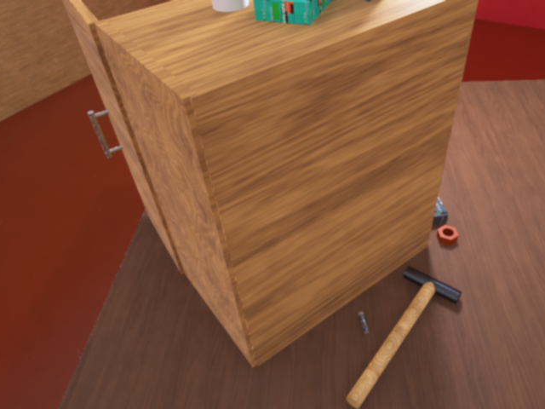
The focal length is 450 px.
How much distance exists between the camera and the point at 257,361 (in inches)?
30.82

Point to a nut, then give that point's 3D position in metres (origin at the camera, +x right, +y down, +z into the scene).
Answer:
[448,232], at (0.384, 0.061, 0.961)

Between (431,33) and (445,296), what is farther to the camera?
(445,296)

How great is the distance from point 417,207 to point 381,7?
1.277 ft

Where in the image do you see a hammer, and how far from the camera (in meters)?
[401, 331], 0.783 meters

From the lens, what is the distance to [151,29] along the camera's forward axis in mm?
572

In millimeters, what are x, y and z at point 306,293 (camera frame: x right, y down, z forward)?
(57, 150, 756)

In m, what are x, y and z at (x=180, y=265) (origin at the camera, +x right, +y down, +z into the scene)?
(-0.189, 0.126, 0.941)

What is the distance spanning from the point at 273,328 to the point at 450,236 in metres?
0.439

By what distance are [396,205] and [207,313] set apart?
0.416 meters

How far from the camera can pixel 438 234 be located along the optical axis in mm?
949

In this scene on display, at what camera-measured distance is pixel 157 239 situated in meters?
1.047

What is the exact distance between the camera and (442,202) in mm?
1042

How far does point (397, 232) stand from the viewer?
0.831 metres

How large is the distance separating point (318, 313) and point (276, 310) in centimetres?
12.3

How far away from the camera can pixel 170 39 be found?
54.3 cm

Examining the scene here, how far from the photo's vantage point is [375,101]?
594 mm

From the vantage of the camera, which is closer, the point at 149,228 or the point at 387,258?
the point at 387,258

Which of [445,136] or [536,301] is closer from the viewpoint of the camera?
[445,136]
